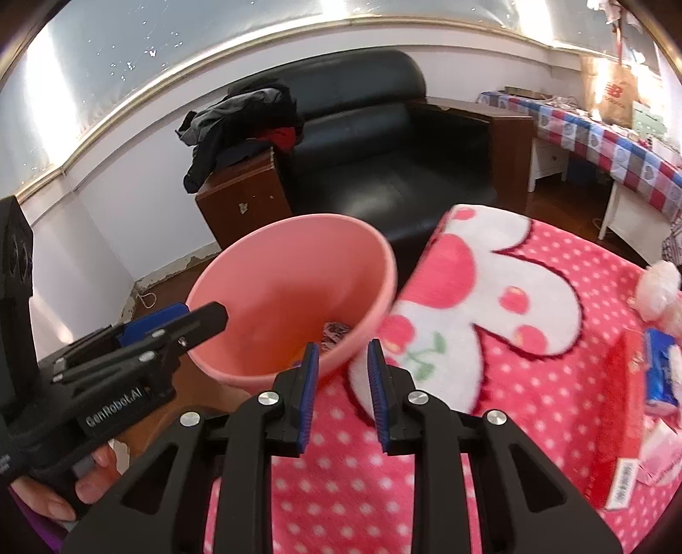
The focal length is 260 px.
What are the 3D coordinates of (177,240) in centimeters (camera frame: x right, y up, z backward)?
(-92.0, 23.0, -125.6)

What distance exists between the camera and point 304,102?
2.642 ft

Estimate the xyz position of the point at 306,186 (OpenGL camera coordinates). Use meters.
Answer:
(-0.121, 0.326, -0.856)

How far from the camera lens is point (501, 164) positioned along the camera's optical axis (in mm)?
571

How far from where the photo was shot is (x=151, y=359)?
0.074 m

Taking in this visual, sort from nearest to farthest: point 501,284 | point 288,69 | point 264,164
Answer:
point 501,284
point 264,164
point 288,69

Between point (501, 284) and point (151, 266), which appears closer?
point (501, 284)

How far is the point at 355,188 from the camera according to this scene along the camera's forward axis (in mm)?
763

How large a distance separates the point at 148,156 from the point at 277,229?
1.161 m

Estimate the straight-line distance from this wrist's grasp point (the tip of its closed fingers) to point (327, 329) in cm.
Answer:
29.3

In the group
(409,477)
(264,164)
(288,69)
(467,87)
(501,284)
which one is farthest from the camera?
(467,87)

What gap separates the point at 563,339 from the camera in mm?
161

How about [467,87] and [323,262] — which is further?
[467,87]

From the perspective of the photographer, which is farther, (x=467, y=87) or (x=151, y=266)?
(x=151, y=266)

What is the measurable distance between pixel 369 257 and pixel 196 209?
1.249m

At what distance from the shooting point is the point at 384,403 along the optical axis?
79 millimetres

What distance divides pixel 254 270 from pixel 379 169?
645mm

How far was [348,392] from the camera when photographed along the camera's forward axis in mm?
174

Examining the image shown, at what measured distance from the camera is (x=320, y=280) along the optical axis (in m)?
0.375

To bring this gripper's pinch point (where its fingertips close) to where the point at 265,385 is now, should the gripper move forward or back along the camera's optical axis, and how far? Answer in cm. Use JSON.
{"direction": "forward", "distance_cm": 4.1}

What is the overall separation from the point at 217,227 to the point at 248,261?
0.821 ft

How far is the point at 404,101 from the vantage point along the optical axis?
0.864 metres

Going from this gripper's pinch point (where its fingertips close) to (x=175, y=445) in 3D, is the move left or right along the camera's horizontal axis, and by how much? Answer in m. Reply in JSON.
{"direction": "left", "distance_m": 0.047}

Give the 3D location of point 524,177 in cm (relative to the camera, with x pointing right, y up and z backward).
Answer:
(55.6, 31.5, -61.1)

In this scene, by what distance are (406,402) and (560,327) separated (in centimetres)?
19.4

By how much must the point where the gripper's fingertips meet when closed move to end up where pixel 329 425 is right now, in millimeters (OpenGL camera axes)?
(-9, -62, -30)

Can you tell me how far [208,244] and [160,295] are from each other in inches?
16.41
